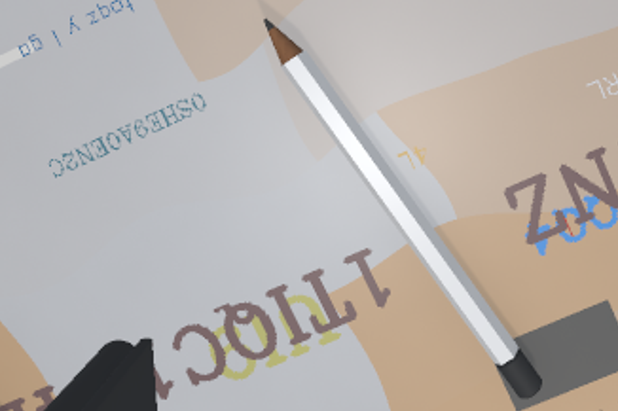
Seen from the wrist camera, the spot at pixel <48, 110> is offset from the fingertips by 0.12 m left.
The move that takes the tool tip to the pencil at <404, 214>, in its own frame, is 0.01 m left, 0.00 m up and 0.10 m forward.
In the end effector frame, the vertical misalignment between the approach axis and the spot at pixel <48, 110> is 0.04 m up.
